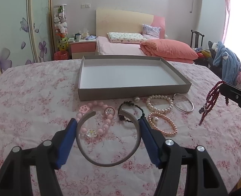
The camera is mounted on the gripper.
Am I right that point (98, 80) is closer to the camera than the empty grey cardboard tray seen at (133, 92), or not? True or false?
false
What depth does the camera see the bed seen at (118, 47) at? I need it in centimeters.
about 155.8 centimeters
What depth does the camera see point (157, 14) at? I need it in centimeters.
about 196.1 centimeters
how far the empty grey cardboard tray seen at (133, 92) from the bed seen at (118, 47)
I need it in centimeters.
about 146.6 centimeters
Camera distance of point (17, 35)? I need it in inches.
about 28.5 inches
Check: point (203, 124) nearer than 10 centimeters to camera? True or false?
false
